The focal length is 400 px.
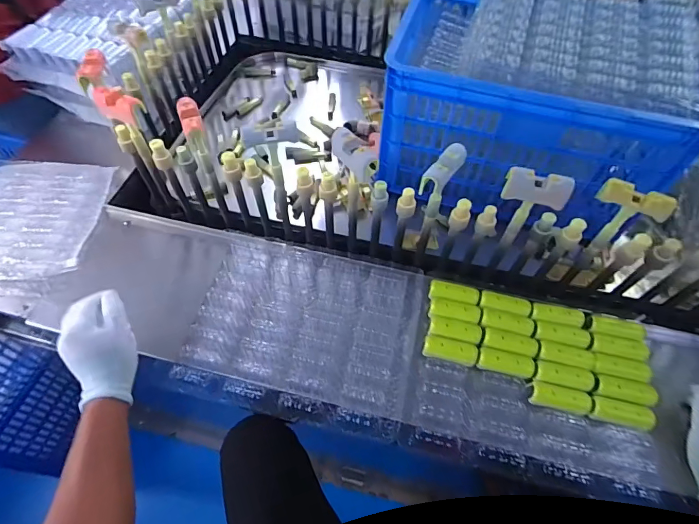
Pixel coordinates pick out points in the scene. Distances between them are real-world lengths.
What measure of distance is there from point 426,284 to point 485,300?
0.097 metres

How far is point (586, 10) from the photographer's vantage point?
26.54 inches

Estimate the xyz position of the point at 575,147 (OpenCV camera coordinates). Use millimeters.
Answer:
(357, -181, 638)

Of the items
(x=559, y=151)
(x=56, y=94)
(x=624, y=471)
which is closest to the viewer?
(x=624, y=471)

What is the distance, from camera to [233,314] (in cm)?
65.9

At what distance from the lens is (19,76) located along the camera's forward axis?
2.861 ft

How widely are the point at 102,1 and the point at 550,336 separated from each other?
1.202 metres

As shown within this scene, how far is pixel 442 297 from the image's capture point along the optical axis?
0.654 metres

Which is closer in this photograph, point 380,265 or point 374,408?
point 374,408

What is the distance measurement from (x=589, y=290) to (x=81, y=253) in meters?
0.882

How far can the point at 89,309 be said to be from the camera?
1.734 feet

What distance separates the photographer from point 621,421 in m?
0.550

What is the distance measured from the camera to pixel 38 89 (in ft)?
3.015

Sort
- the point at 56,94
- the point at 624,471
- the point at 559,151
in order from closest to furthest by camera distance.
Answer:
the point at 624,471
the point at 559,151
the point at 56,94

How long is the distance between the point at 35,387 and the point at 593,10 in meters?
1.517

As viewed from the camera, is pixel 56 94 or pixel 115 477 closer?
pixel 115 477

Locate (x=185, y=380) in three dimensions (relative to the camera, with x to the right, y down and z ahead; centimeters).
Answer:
(-23.5, 16.9, 57.8)

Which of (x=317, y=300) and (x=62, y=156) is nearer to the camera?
(x=317, y=300)

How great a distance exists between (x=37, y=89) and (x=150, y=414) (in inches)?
41.58

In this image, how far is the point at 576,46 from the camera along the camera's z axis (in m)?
0.630

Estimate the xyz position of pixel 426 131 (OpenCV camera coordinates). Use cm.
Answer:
(13.3, -22.7, 69.9)

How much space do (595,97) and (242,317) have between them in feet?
2.139

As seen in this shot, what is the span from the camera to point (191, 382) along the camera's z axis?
0.577 m
